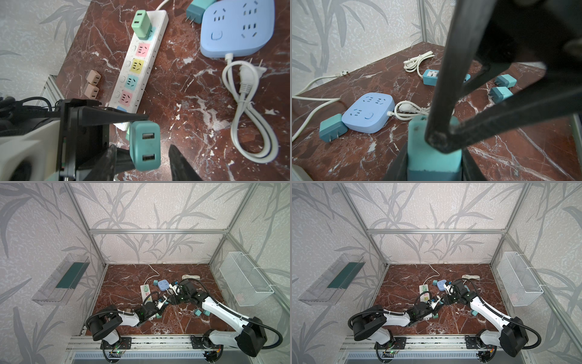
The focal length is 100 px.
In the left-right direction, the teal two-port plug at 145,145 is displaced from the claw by 5 millimetres right.
